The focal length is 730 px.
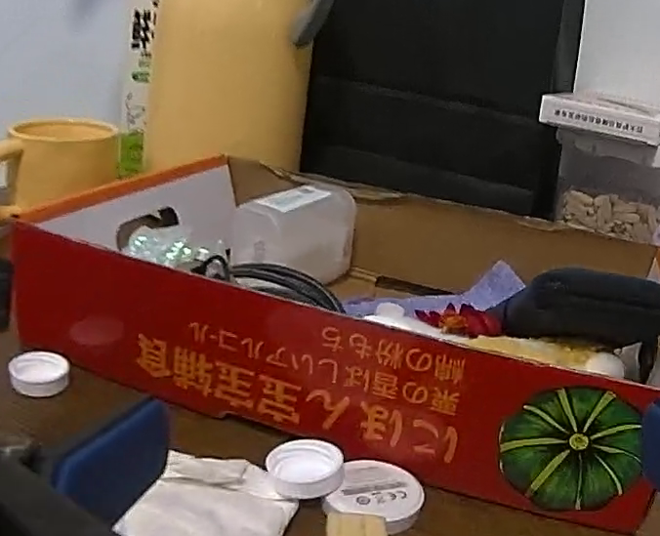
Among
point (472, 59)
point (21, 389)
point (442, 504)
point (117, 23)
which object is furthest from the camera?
point (117, 23)

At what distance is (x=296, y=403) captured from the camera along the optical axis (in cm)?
30.7

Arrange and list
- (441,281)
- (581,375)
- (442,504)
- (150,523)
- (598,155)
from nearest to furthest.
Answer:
1. (150,523)
2. (581,375)
3. (442,504)
4. (441,281)
5. (598,155)

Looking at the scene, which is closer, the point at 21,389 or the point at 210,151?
the point at 21,389

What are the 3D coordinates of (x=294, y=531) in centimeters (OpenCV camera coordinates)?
(-1.5, 9.9, 26.2)

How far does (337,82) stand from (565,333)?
42.1 cm

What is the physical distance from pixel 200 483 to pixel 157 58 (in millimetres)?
418

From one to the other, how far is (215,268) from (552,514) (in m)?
0.229

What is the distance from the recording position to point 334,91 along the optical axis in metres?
0.676

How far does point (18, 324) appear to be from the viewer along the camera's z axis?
1.205ft

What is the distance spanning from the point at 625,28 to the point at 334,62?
28.5 cm

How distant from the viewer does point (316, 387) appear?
0.983 feet

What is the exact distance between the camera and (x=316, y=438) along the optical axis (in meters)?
0.310

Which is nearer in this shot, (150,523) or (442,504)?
(150,523)

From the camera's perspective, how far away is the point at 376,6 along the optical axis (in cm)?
64.3

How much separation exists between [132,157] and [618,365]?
0.548m

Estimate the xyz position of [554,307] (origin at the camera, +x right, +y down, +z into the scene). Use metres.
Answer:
(0.098, 0.018, 0.310)

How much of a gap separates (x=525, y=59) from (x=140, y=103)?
37.7 centimetres

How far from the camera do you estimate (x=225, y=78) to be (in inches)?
22.04

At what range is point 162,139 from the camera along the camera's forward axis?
1.934 ft

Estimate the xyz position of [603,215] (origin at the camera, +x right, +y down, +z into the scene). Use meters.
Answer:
(0.223, -0.042, 0.564)

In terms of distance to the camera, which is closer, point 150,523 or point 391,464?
point 150,523

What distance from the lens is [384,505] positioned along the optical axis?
26.9 cm
